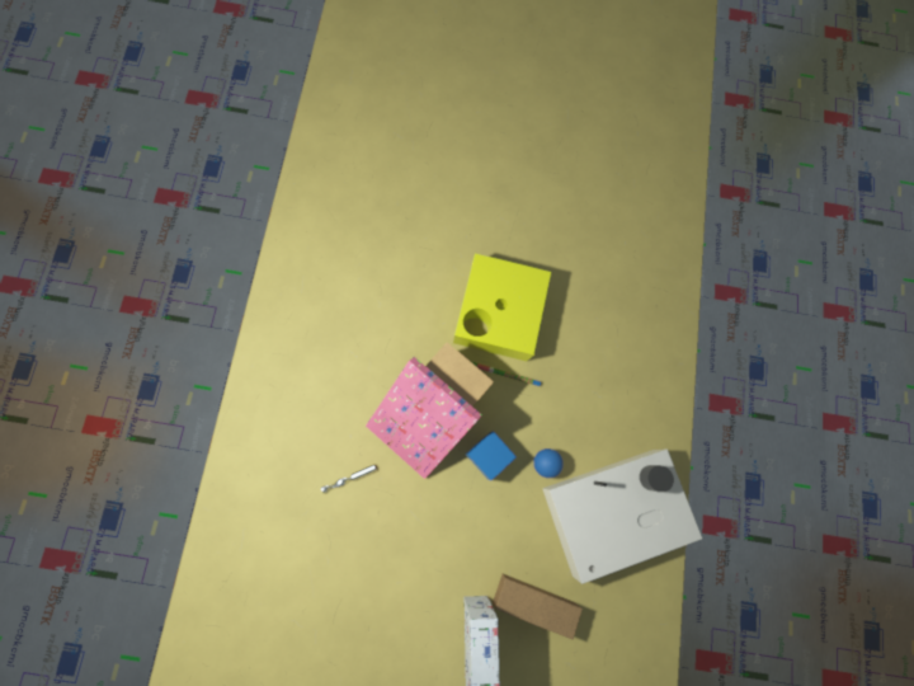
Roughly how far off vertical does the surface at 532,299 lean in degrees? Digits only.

90

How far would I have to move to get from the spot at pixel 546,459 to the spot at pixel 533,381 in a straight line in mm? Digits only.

121

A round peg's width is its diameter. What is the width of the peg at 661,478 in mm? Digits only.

36

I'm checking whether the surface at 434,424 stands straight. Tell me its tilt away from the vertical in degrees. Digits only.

41

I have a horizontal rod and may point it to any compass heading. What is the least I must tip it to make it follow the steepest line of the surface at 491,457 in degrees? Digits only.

0

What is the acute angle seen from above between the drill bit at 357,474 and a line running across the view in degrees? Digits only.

24

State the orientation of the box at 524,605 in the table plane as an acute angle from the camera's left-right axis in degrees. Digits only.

21

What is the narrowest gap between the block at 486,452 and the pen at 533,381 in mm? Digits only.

88

